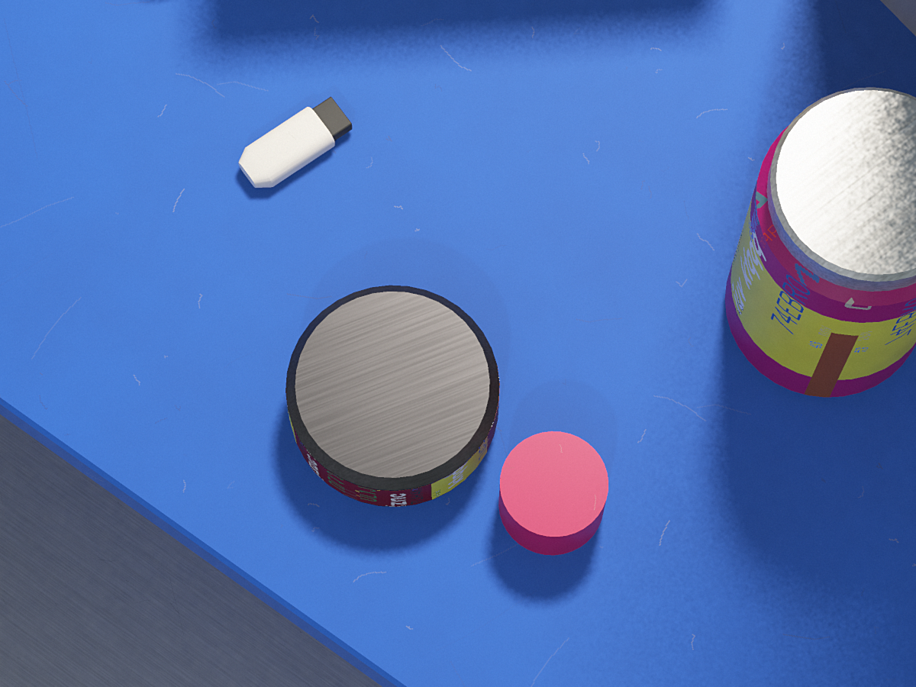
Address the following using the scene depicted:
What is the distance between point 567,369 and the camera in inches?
42.58

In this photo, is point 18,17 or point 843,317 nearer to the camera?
point 843,317

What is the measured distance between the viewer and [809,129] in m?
0.959

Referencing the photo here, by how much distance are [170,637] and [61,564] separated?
98mm

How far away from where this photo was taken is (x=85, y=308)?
3.575ft

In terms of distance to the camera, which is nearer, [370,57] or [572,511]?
[572,511]

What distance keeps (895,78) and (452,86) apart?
0.618ft

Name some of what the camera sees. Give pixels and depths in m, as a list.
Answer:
- plug (294, 143): 1.099 m
- can (393, 395): 1.042 m

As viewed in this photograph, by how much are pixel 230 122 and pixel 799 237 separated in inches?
11.07

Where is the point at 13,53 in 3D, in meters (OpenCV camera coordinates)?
(-0.189, -0.123, 1.124)

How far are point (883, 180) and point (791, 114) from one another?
16.8 cm

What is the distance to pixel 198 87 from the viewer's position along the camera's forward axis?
1.119 m

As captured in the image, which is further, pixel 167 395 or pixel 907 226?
pixel 167 395

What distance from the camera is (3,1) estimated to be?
1131 millimetres

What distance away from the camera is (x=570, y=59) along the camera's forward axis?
1123 millimetres

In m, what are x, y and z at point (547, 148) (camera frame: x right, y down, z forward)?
(0.038, -0.082, 1.111)

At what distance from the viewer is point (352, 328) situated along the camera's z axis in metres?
1.050

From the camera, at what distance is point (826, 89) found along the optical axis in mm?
1119
